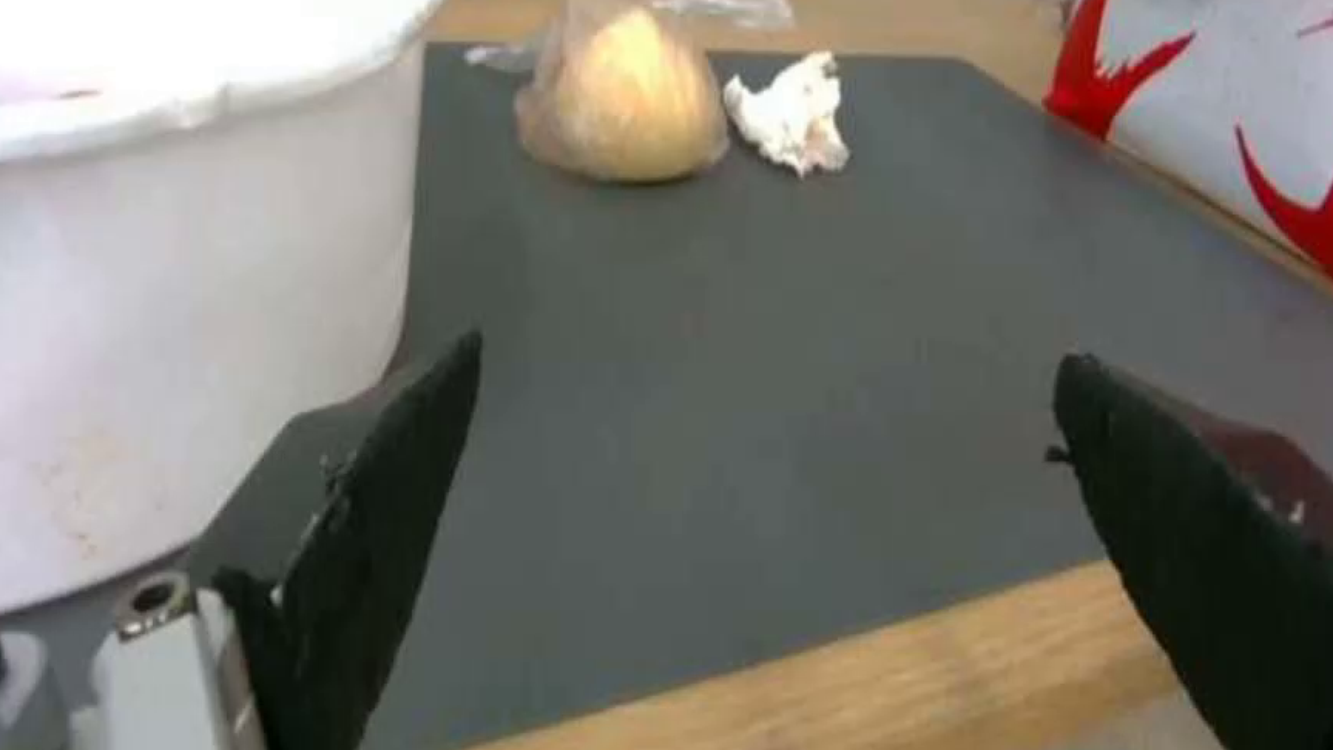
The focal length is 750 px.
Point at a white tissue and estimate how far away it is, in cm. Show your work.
Location: (787, 118)
Edge pixels: (778, 75), (799, 174)
Span in pixels = sqrt((799 - 778)^2 + (174 - 75)^2) = 101 px
Actual span: about 5.6 cm
Depth = focal length * actual span / span in pixels = 750 * 5.6 / 101 = 41.6 cm
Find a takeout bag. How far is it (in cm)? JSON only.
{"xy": [1256, 45], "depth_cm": 38.5}
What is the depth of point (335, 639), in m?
0.085
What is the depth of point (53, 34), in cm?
24.7
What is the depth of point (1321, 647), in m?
0.076
